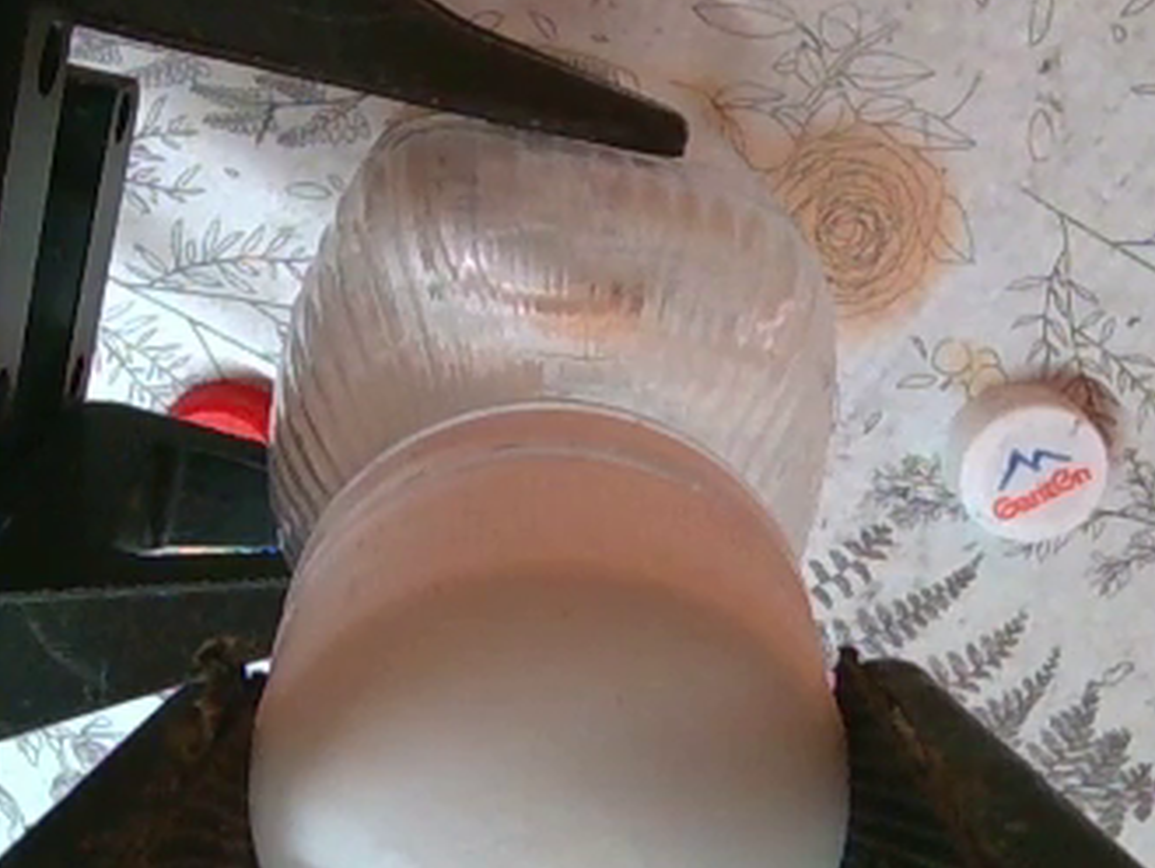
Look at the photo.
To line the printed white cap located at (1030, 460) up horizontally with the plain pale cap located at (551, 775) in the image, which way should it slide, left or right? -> Left.
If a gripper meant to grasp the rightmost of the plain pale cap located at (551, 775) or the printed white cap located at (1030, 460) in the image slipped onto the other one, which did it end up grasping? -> The plain pale cap.
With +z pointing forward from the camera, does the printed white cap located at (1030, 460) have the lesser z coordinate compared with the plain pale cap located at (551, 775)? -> No.
